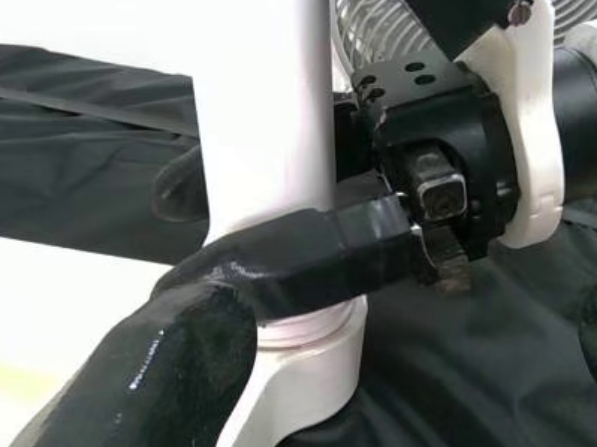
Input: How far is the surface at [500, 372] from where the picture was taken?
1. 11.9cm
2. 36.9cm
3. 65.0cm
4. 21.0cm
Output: 4
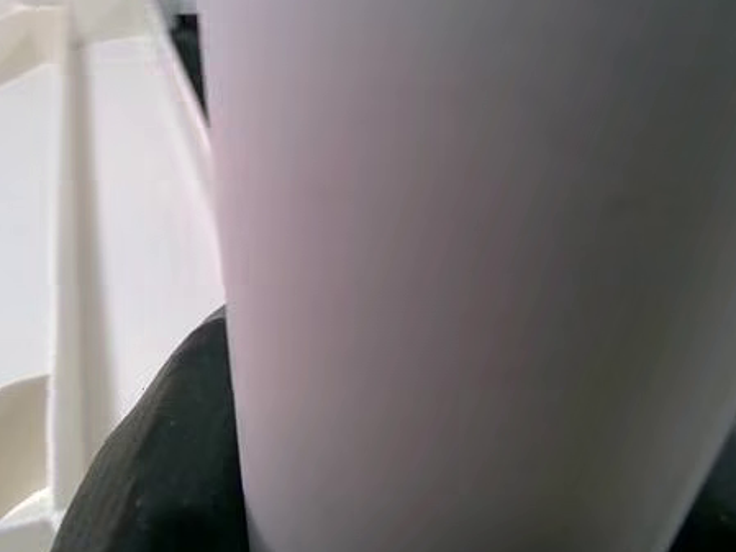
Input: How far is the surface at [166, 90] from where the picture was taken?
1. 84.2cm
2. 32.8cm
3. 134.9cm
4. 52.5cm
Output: 2
